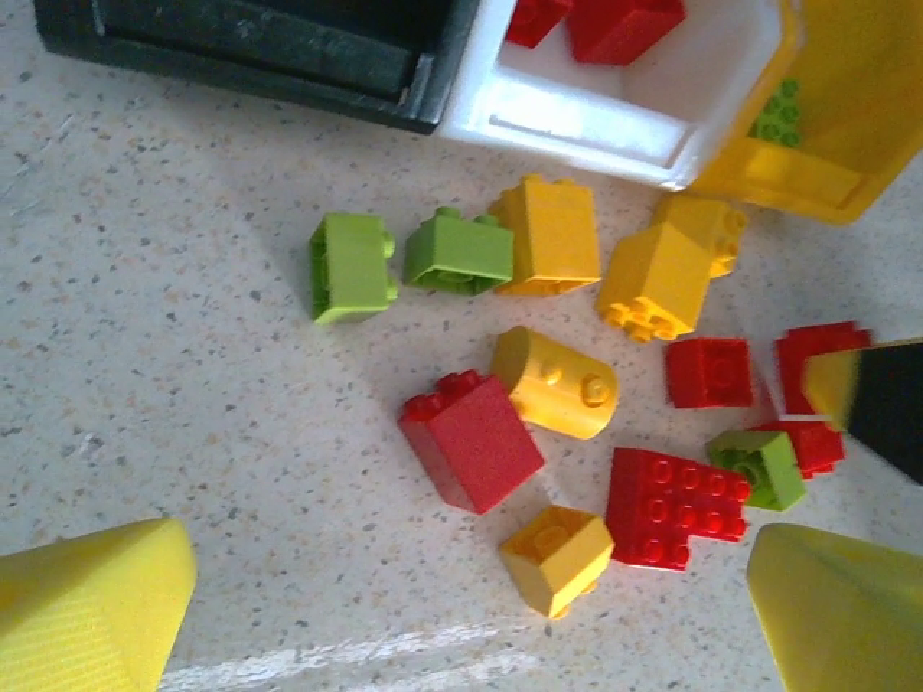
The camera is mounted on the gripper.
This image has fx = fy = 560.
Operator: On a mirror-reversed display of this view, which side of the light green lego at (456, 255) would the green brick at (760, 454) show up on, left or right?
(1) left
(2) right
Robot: 1
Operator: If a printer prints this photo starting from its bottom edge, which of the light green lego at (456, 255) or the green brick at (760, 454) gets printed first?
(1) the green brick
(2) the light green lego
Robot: 1
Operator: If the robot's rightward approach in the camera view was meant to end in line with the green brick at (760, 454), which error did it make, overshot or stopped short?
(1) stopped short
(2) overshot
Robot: 1
